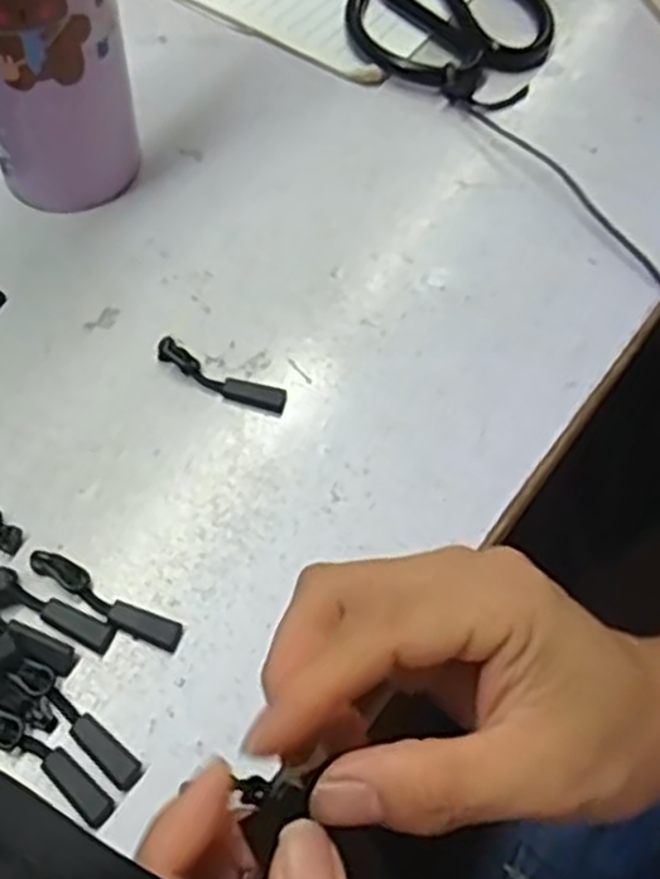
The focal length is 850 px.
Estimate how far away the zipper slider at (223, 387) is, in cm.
32.8
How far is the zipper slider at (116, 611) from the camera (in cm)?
28.3
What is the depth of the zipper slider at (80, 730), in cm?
26.1
